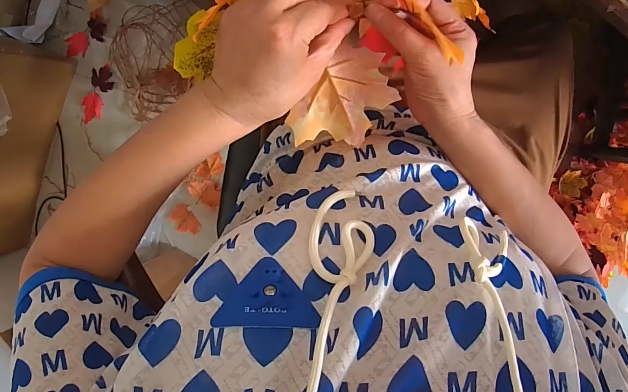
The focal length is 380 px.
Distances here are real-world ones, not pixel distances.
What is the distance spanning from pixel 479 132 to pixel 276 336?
0.226m

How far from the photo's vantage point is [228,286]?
208mm

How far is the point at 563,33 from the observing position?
1.637 ft

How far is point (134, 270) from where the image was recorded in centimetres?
33.5

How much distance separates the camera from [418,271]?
218 millimetres

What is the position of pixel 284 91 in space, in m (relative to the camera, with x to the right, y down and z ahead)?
(-0.019, -0.071, 0.250)

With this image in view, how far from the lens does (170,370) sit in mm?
173

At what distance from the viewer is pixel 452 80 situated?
10.47 inches

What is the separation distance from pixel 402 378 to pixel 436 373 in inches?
0.79

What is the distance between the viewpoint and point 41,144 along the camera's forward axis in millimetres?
1029

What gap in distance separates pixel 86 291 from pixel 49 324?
0.052 m

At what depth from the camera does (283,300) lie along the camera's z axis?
0.198 meters

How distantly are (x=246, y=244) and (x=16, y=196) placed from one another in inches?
47.82

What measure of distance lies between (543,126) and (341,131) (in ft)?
1.083

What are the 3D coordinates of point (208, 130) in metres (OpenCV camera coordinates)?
(-0.075, -0.048, 0.259)

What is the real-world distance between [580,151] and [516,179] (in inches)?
31.91

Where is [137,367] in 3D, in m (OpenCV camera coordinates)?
(-0.090, 0.087, 0.163)

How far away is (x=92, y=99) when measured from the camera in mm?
1032
